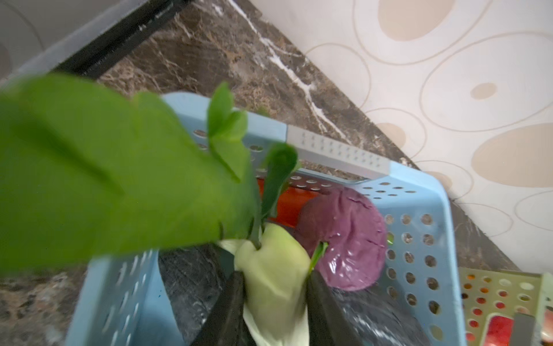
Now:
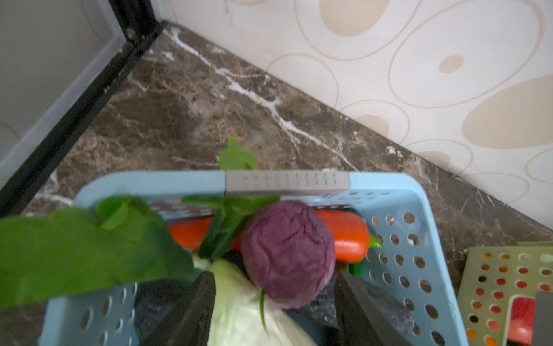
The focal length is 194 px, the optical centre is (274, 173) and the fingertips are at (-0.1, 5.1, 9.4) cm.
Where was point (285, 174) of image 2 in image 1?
[338, 144]
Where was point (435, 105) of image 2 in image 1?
[456, 129]
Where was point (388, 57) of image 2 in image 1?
[427, 70]
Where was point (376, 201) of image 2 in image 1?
[396, 199]
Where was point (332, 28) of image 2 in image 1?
[384, 29]
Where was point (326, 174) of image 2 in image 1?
[371, 155]
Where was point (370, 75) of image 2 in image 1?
[405, 85]
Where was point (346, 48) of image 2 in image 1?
[390, 51]
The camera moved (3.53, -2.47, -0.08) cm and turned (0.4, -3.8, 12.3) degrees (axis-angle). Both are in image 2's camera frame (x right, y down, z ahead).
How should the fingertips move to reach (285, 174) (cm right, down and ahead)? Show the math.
Same point in image 1: (338, 144)
Lens distortion: small
Without the rotation = (338, 144) rotated by (-0.4, 3.8, -12.3) degrees = (345, 130)
Parallax in x = 345 - 285 = 60 px
Pixels from centre = 345 - 274 = 71 px
Depth = (focal length * move right - pixels from centre * move ahead) / parallax = (194 * 3.53 - 71 * (-0.08)) / 60 = (684.82 - (-5.68)) / 60 = 690.5 / 60 = 11.5 cm
Right of the camera = (x - centre x) * depth / focal length = (285 - 274) * 11.5 / 194 = 0.7 cm
Down from the camera = (y - centre y) * depth / focal length = (174 - 173) * 11.5 / 194 = 0.1 cm
Offset = (right, down, depth) - fingertips = (0.7, 0.1, 11.5) - (-0.1, 5.1, 9.4) = (0.8, -5.0, 2.1) cm
Between the fingers? no
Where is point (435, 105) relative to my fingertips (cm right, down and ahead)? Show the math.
Same point in image 1: (456, 129)
Lens distortion: small
Without the rotation = (456, 129) rotated by (-0.4, 3.8, -12.3) degrees = (467, 86)
Parallax in x = 467 - 435 = 32 px
Pixels from centre = 467 - 274 = 193 px
Depth = (focal length * move right - pixels from centre * move ahead) / parallax = (194 * 3.53 - 193 * (-0.08)) / 32 = (684.82 - (-15.44)) / 32 = 700.26 / 32 = 21.9 cm
Right of the camera ~ 18.4 cm
Down from the camera ~ -7.2 cm
Offset = (right, down, depth) - fingertips = (18.4, -7.2, 21.9) - (-0.1, 5.1, 9.4) = (18.5, -12.3, 12.5) cm
Between the fingers? no
